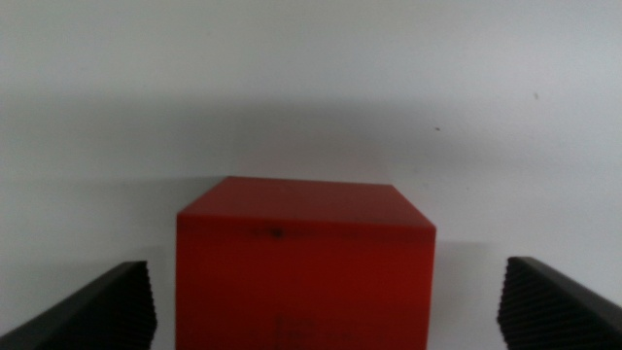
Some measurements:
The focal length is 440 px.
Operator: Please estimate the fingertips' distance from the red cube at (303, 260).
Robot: Distance is 31 millimetres.
